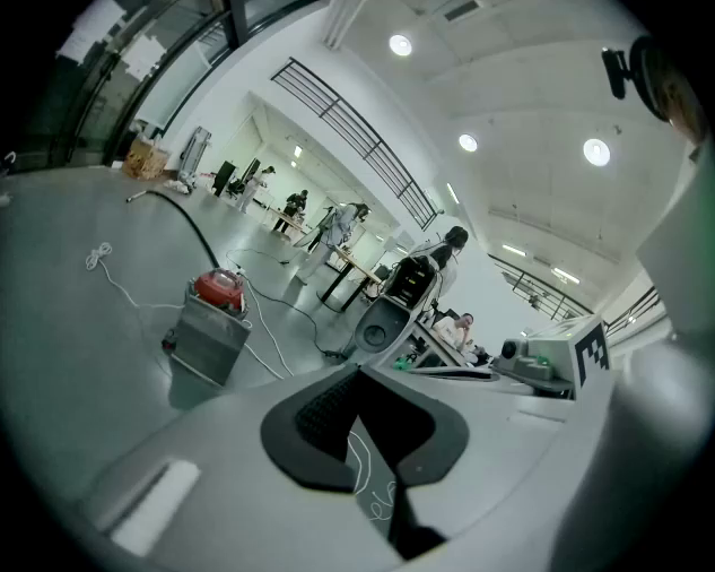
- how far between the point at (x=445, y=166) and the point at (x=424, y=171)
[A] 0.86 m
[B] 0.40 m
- A
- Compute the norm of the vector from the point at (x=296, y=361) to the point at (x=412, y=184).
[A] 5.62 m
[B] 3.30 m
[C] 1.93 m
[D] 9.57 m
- A
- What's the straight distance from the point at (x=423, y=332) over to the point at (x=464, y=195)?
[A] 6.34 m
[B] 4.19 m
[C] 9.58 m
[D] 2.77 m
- A
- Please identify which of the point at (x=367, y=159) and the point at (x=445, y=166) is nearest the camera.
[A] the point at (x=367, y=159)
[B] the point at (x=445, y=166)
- A
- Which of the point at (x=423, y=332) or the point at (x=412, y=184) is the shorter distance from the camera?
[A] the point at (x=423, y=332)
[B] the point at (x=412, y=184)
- A
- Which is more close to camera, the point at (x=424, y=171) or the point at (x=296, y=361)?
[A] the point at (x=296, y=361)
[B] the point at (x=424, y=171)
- A
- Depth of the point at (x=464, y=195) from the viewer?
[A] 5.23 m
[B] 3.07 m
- A
